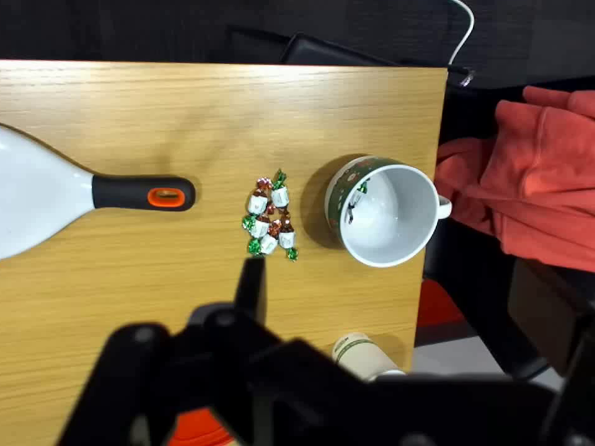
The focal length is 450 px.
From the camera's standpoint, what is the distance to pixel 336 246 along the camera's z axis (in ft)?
1.951

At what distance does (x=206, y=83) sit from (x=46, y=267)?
0.267 meters

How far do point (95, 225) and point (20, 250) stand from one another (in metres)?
0.074

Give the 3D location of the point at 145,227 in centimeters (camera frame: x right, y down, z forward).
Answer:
(-17.2, 0.5, 51.8)

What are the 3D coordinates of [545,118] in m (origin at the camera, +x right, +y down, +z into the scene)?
(0.359, -0.152, 0.655)

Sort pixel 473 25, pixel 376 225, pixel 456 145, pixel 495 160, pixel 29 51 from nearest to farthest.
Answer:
1. pixel 376 225
2. pixel 495 160
3. pixel 456 145
4. pixel 29 51
5. pixel 473 25

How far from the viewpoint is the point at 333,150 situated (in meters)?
0.549

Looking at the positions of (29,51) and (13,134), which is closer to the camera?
(13,134)

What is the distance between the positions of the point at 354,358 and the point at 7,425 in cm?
43.3

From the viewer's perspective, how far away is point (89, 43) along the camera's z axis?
3.719 feet

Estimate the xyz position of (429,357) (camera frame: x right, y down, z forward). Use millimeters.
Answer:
(450, 459, 1540)

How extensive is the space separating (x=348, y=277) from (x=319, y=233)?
0.265ft

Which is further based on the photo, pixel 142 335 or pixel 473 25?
pixel 473 25

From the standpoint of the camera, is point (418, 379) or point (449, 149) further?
point (449, 149)

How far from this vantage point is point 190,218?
1.735ft

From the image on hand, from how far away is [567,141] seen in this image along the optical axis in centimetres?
64.1

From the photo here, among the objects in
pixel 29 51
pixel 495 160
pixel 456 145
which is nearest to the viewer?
pixel 495 160

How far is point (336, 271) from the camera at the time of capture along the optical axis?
607 mm

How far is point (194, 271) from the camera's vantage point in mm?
552

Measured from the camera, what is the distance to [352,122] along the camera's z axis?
543mm

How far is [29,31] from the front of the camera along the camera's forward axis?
109.6cm

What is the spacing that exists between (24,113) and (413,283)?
51.6cm

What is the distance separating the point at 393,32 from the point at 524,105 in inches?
29.47
